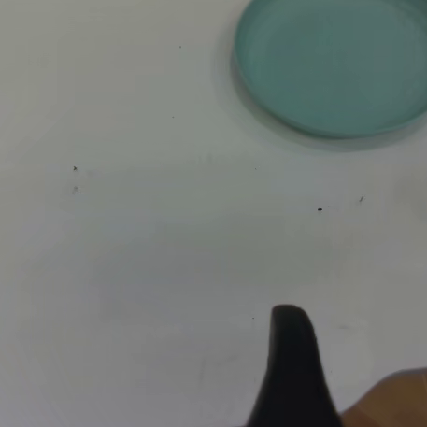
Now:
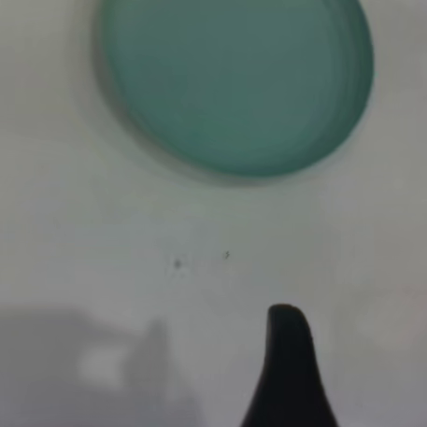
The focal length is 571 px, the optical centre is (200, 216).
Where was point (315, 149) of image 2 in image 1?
[425, 109]
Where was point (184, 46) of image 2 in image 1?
[302, 60]
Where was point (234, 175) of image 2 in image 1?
[357, 137]
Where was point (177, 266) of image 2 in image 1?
[322, 210]
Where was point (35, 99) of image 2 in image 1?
[200, 114]
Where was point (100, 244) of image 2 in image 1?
[259, 201]
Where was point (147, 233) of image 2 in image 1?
[294, 189]
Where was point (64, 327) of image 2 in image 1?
[240, 260]
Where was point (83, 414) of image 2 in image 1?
[264, 322]
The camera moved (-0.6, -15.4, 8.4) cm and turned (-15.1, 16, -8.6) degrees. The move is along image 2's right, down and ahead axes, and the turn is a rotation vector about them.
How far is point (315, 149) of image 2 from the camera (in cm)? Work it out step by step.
Match in image 1: (425, 109)
Lens distortion: small
Without the rotation = (425, 109) rotated by (15.1, -16, 8.6) degrees = (290, -20)
Parallax in y = -20 − 149 = -169 px
Pixels from centre = -20 − 216 = -236 px
Depth = (focal length × move down − pixels from centre × move ahead) ÷ parallax = (571 × (-15.4) − (-236) × 8.4) ÷ (-169) = (-8793.4 − (-1982.4)) ÷ (-169) = -6811 ÷ (-169) = 40.3 cm
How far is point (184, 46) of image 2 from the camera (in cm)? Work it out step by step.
Match in image 1: (302, 60)
Lens distortion: small
Without the rotation = (302, 60) rotated by (15.1, -16, 8.6) degrees = (180, -107)
Parallax in y = -107 − 46 = -153 px
Pixels from centre = -107 − 216 = -323 px
Depth = (focal length × move down − pixels from centre × move ahead) ÷ parallax = (571 × (-15.4) − (-323) × 8.4) ÷ (-153) = (-8793.4 − (-2713.2)) ÷ (-153) = -6080.2 ÷ (-153) = 39.7 cm
